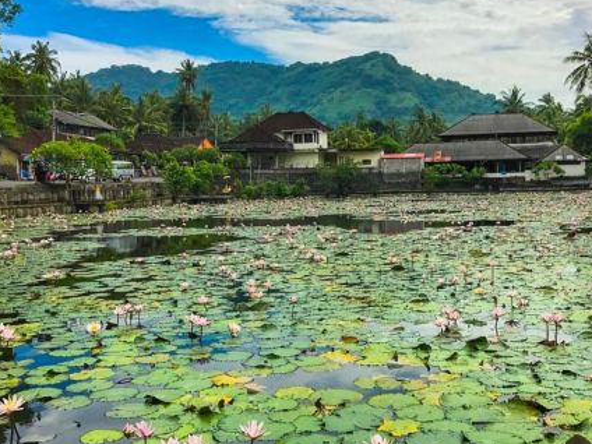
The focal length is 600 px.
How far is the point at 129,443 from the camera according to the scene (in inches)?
151

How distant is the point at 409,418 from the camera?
13.0ft

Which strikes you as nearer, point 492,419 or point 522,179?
point 492,419

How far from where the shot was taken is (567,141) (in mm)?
59829

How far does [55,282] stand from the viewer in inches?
390

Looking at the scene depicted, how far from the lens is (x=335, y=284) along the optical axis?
902 centimetres

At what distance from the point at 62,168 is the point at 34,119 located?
105 ft

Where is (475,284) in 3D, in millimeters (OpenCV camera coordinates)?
(2601, 900, 8611)

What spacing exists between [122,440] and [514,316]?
14.9 feet

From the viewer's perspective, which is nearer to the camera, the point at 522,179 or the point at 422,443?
the point at 422,443

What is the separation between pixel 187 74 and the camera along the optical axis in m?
77.9

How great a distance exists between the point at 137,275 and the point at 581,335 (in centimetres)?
708

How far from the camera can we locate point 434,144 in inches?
2220

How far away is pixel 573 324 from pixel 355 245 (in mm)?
7986

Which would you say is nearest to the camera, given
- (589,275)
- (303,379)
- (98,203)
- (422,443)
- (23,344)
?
(422,443)

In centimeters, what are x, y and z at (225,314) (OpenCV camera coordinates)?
(-83, 110, 723)

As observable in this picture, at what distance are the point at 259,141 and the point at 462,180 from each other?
18432 millimetres

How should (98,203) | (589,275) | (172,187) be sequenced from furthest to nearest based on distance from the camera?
(172,187) → (98,203) → (589,275)

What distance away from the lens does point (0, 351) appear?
6.05 m

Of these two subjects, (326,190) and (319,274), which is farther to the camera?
(326,190)

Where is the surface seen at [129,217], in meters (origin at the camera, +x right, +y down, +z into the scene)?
(-7.06, -0.20, 26.20)

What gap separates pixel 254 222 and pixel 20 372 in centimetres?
1713

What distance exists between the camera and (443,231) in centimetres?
1560
